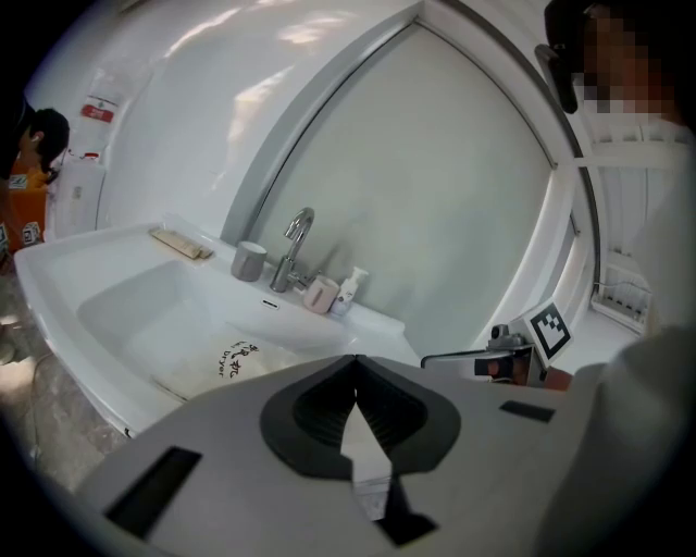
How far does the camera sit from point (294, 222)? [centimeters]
31.9 centimeters.
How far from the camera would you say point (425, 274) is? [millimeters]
765 millimeters.
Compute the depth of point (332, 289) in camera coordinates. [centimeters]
47.4 centimeters.
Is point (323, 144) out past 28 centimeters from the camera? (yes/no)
Yes.
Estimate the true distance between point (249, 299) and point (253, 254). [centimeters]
13.0 centimeters.
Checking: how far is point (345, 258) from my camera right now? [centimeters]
68.6 centimeters.
